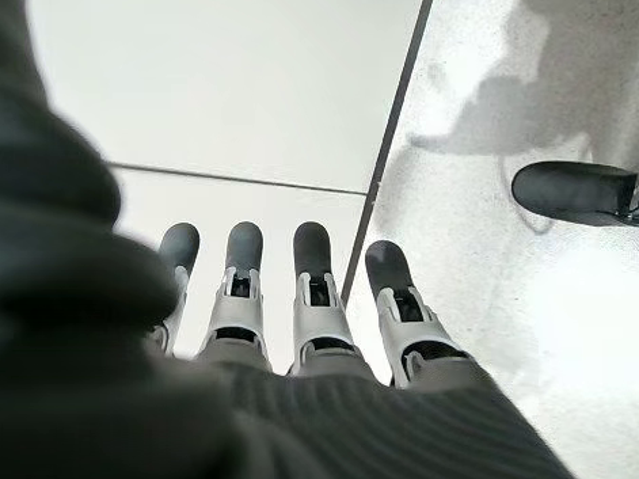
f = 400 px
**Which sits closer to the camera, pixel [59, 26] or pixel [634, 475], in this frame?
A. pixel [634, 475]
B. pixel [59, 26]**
B

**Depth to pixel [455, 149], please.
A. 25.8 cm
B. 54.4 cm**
B

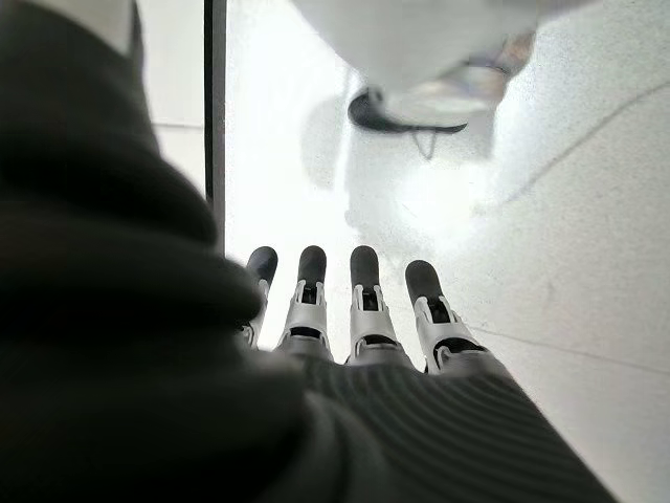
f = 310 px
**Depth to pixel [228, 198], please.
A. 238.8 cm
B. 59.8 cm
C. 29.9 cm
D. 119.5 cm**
B

